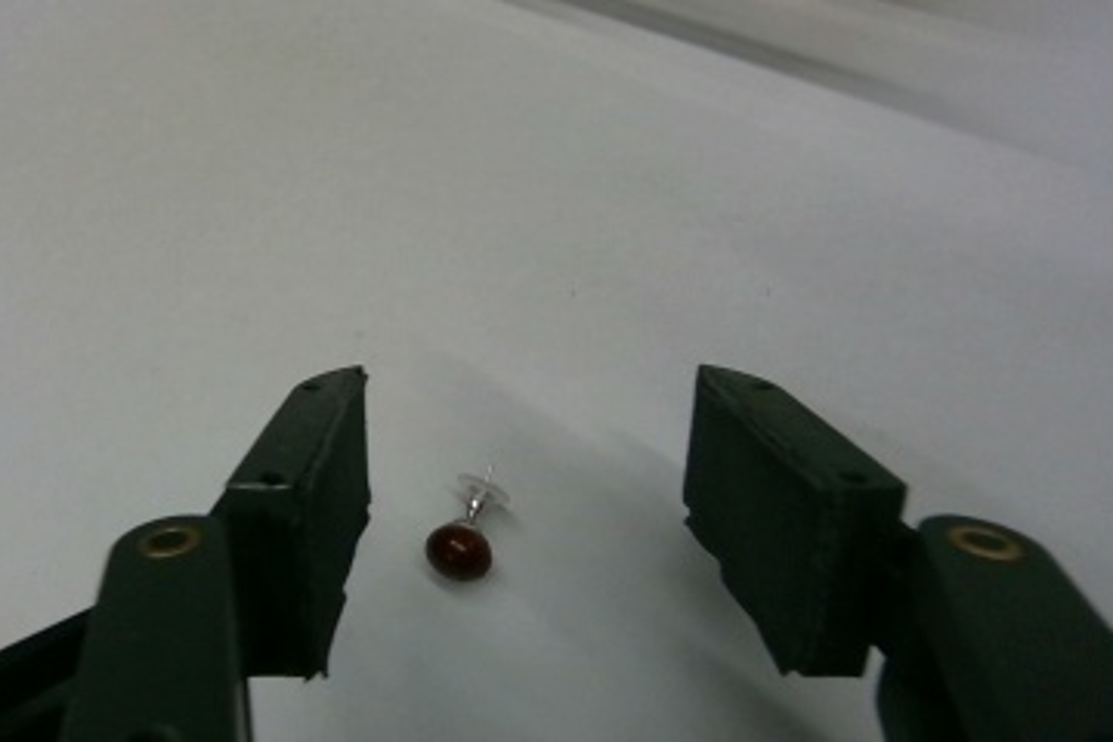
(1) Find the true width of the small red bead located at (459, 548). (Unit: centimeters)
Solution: Approximately 1.1 centimeters.
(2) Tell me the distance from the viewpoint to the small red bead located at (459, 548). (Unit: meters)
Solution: Approximately 0.115 meters.
